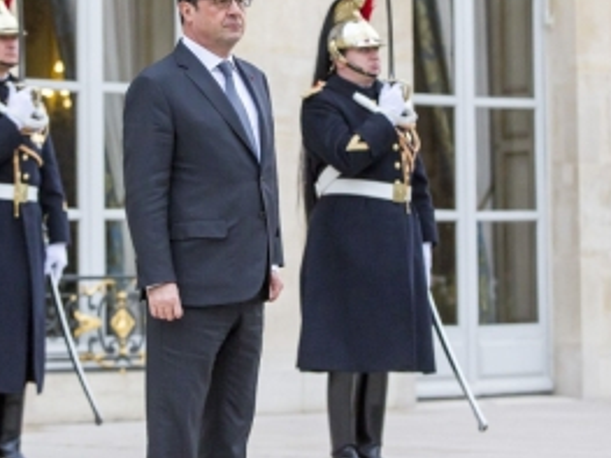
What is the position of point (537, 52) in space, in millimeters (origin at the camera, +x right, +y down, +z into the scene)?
(1476, -1123, 21917)

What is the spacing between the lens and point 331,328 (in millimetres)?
13305

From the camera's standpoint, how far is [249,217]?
9.44 metres

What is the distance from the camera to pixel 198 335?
30.6ft

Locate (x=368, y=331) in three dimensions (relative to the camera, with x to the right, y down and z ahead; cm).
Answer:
(24, 39, 1327)

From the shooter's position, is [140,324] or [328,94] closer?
[328,94]

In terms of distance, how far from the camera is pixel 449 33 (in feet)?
70.4

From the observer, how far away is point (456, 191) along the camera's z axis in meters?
21.3

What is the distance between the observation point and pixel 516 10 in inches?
865

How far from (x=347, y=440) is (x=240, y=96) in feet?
12.5

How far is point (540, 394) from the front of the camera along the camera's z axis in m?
21.7

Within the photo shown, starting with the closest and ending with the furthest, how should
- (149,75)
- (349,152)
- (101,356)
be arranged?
(149,75) < (349,152) < (101,356)

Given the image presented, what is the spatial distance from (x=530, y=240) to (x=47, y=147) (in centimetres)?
800

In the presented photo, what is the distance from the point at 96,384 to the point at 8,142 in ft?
16.4

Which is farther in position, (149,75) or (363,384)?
(363,384)

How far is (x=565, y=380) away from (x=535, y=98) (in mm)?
1798

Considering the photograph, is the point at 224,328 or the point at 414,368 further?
the point at 414,368

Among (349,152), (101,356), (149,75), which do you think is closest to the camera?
(149,75)

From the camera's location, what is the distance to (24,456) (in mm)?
14931

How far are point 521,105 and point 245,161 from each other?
491 inches

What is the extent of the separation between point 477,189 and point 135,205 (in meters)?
12.3

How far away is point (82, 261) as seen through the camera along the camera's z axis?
18.8 m

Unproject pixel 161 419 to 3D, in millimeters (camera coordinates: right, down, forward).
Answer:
(-390, 515, 9318)
